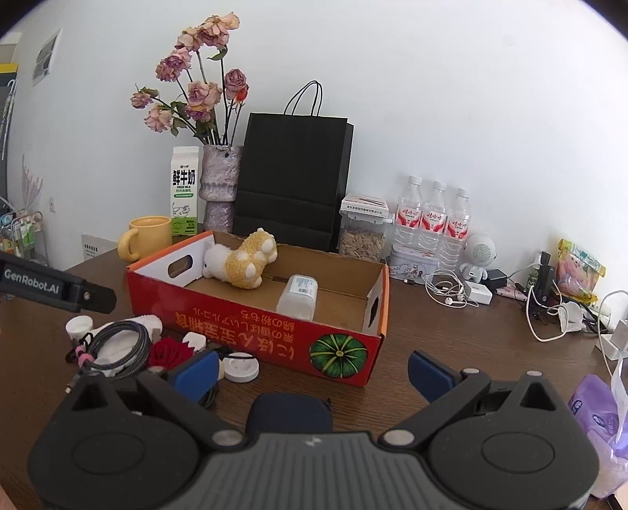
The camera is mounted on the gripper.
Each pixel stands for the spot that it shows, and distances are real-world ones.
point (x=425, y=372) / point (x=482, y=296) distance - 0.551m.
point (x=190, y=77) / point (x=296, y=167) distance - 0.515m.
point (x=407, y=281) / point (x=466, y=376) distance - 0.554m.
